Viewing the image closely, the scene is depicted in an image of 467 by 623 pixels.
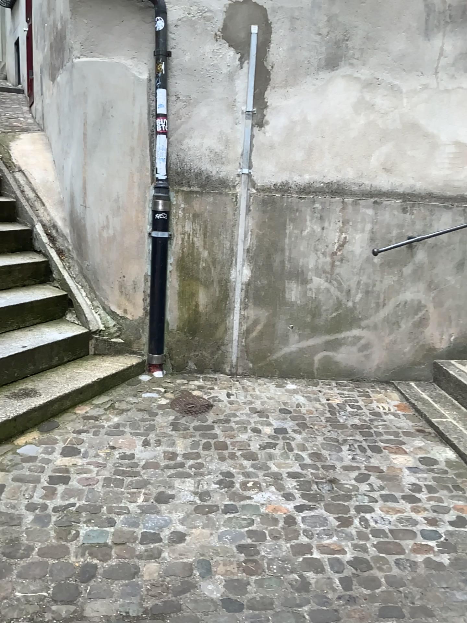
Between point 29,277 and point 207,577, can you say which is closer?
point 207,577

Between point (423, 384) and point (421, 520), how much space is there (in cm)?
150

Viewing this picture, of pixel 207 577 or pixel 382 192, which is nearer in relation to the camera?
pixel 207 577

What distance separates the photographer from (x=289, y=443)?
2859 mm

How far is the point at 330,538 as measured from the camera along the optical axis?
2.17 m

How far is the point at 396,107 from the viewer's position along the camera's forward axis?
3.52 meters

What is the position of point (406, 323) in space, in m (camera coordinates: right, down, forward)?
(1.23, 0.14, 3.70)

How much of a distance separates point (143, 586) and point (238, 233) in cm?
227

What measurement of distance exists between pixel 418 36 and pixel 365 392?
2.40 m

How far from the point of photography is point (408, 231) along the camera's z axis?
3605mm

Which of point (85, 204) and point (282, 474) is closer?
point (282, 474)

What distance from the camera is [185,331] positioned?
3.62m

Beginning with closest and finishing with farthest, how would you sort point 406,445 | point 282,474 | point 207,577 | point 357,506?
point 207,577
point 357,506
point 282,474
point 406,445

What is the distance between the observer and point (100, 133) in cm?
347

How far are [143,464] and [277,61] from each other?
8.65 feet

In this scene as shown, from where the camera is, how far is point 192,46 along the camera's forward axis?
11.1ft

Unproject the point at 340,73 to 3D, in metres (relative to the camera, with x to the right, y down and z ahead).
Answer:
(0.72, -1.54, 3.45)

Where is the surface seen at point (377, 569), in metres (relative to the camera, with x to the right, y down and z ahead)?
(0.56, 1.03, 2.03)

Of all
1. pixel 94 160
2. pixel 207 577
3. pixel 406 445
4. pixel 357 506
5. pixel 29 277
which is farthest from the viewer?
pixel 29 277

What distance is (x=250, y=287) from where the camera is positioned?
11.8 ft

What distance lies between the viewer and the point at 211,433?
9.50 ft

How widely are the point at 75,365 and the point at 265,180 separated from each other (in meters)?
1.75

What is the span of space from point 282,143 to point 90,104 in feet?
4.28
